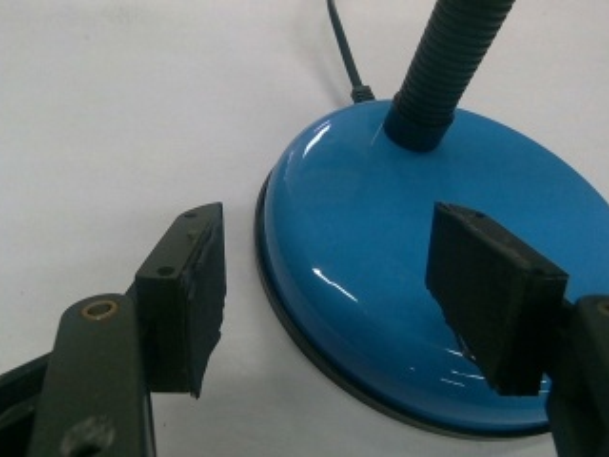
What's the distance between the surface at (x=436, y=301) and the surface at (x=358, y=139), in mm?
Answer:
About 74 mm.
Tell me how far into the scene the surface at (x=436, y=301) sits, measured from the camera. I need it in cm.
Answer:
About 11.4 cm.
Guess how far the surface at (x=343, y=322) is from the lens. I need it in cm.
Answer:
About 11.7 cm.
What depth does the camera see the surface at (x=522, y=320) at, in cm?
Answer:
About 7.1 cm.
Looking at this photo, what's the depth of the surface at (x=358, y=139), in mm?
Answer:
About 162 mm.
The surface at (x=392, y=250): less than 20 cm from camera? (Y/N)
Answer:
Y.
